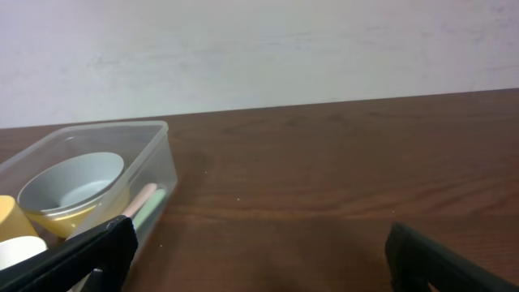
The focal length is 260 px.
approach-axis distance from the jaw tips to the container seen at [132, 139] = 28 centimeters.
